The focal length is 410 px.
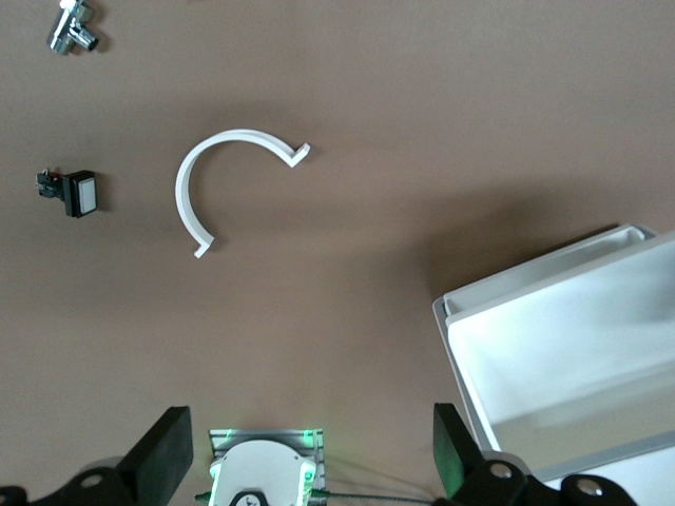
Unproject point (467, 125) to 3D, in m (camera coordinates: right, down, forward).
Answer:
(0.144, -0.150, 0.463)

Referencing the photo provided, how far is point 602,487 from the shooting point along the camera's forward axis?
0.093m

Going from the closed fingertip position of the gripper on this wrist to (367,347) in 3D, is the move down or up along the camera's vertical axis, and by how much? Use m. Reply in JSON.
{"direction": "down", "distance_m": 0.072}

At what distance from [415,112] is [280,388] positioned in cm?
45.3

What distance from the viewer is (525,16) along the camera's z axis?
41.3 cm

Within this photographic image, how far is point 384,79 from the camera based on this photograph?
0.440 m

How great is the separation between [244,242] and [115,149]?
0.183 meters

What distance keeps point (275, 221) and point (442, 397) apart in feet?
1.291

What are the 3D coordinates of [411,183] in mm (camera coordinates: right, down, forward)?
(86, -89, 494)

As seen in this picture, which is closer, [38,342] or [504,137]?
[504,137]

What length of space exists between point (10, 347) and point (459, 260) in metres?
0.667

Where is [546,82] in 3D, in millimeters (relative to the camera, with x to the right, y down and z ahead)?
(225, -191, 442)

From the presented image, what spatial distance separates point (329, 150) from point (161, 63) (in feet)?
0.656

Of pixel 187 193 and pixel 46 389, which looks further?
pixel 46 389

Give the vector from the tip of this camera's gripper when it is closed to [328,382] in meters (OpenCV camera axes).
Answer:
(-0.009, 0.133, 0.477)

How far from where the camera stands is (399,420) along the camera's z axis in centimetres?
68.1

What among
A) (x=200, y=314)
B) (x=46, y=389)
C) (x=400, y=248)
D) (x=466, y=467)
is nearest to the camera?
(x=466, y=467)

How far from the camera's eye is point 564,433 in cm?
35.7

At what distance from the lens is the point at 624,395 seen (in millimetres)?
367

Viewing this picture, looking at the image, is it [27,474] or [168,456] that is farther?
[27,474]

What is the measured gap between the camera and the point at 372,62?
0.432m

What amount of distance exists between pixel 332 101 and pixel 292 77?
5.0cm

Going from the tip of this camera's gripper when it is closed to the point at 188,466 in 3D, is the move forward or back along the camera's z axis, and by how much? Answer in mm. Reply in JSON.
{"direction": "back", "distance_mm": 19}

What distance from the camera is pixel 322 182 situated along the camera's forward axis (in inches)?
19.43

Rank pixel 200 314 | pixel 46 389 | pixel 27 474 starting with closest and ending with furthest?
pixel 200 314
pixel 46 389
pixel 27 474

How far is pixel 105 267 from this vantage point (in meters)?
0.545

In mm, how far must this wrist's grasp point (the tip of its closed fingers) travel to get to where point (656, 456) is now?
288
